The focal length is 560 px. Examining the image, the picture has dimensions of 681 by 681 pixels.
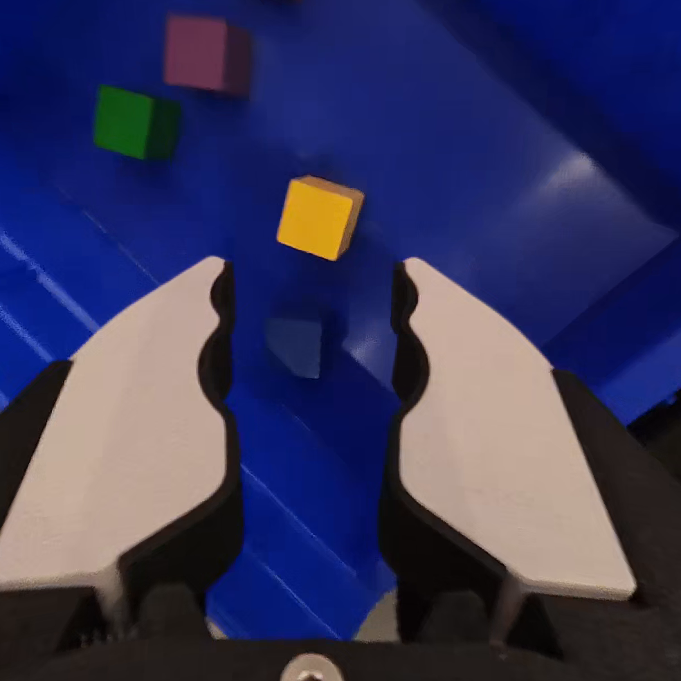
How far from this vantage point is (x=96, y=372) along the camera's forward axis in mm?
89

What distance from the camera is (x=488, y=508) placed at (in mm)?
73

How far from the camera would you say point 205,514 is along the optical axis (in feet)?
0.231

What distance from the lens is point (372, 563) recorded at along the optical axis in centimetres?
23.9

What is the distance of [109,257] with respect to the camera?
25.7 centimetres

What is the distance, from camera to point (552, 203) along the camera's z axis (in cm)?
21.6

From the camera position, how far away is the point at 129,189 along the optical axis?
254 mm

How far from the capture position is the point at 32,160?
26.1 cm

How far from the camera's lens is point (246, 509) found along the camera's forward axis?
21.8 cm
